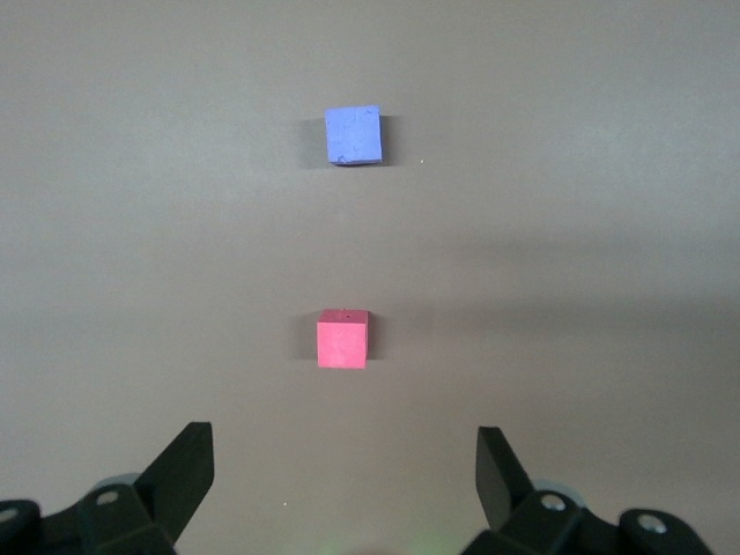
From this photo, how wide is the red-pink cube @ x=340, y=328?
0.062 meters.
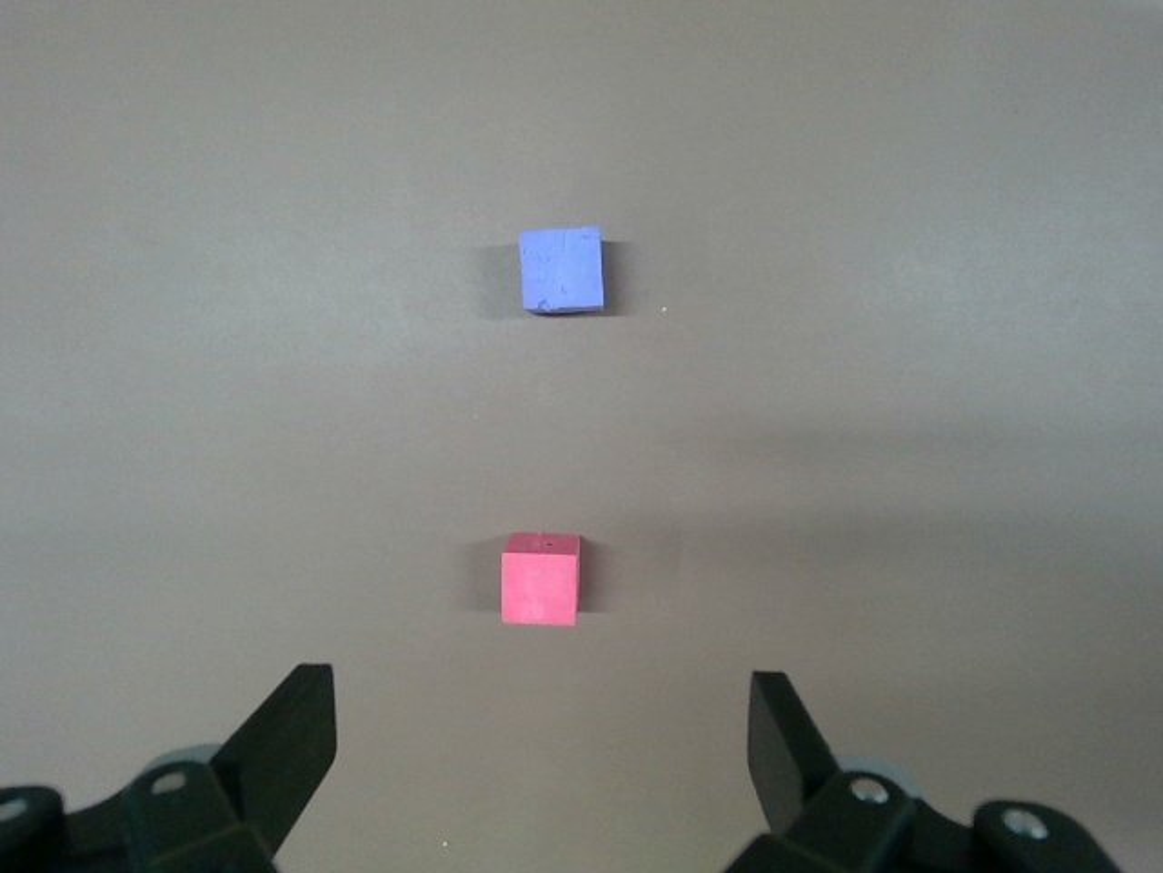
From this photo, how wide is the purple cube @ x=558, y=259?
0.059 meters.
